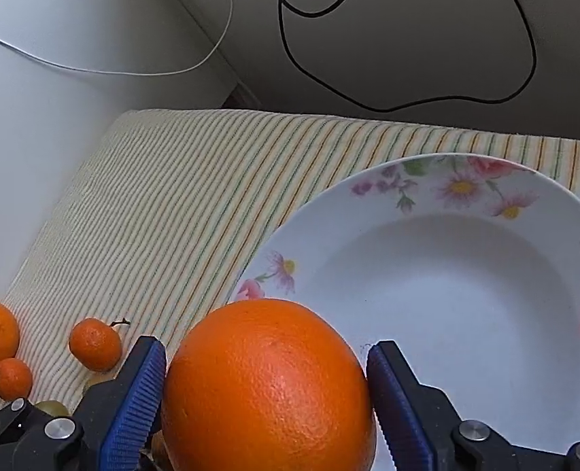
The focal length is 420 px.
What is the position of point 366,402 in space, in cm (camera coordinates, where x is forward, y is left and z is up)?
(10.7, -2.1, -4.5)

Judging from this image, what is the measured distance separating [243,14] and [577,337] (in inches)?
19.11

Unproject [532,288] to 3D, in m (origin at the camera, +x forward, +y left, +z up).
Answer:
(0.145, -0.097, -0.020)

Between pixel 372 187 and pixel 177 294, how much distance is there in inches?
5.67

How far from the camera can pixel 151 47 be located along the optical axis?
491mm

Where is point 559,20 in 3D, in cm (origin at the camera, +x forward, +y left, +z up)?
(27.3, -23.9, 18.6)

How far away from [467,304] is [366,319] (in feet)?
0.15

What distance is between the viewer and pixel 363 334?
182mm

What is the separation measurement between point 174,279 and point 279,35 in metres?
0.34

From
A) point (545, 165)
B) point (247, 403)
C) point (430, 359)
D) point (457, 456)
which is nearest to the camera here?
point (457, 456)

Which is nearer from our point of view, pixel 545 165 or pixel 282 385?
pixel 282 385

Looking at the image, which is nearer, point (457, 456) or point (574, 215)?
point (457, 456)

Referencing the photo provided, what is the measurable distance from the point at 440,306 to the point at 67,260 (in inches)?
13.01

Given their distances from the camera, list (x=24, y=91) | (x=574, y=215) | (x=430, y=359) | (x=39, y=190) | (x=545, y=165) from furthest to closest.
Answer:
1. (x=39, y=190)
2. (x=24, y=91)
3. (x=545, y=165)
4. (x=430, y=359)
5. (x=574, y=215)

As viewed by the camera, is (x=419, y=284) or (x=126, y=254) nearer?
(x=419, y=284)

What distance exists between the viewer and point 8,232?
0.40 m

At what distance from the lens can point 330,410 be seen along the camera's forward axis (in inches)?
3.81

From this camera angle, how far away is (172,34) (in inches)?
20.02

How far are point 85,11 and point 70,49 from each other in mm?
53

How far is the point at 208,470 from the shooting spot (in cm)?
9.0

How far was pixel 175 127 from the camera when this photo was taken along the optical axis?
14.58 inches

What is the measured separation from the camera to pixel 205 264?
10.27 inches

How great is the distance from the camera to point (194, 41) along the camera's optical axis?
53.9 cm
